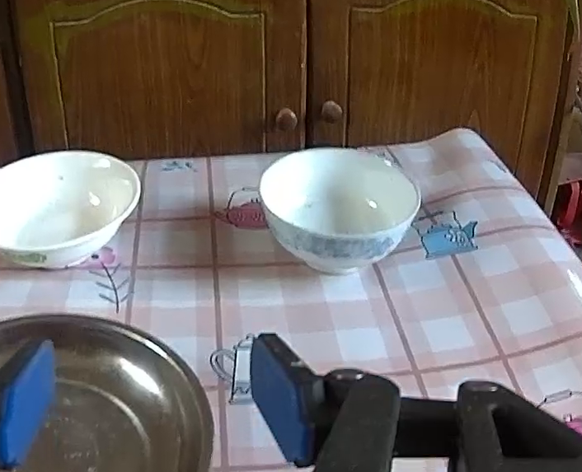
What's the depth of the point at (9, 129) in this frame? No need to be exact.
about 31 inches
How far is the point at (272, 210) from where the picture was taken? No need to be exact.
about 18 inches
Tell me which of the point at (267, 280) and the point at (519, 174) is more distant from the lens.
the point at (519, 174)
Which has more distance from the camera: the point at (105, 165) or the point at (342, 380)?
the point at (105, 165)
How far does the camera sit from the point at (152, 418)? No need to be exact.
about 14 inches
